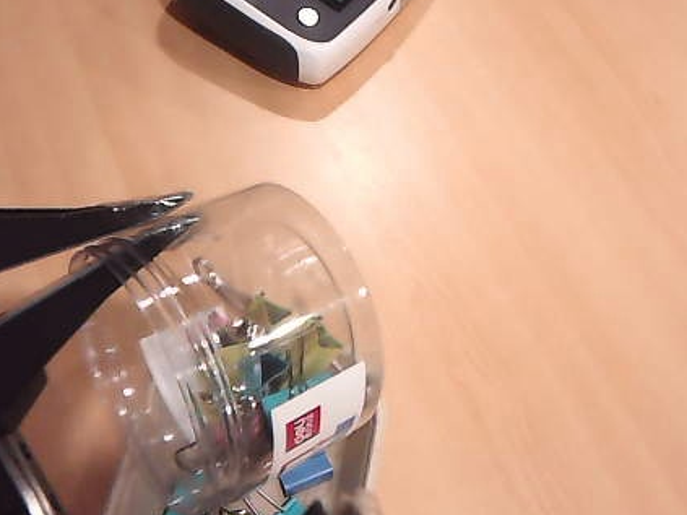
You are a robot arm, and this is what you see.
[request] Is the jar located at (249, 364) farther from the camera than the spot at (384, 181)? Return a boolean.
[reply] false
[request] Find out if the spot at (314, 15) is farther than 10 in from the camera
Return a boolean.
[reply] true
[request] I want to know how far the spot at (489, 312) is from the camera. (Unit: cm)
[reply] 43.7 cm
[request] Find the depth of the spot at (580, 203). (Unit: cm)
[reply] 47.3 cm
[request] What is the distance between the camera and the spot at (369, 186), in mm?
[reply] 477 mm
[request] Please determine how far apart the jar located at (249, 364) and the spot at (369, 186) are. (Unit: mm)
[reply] 253 mm
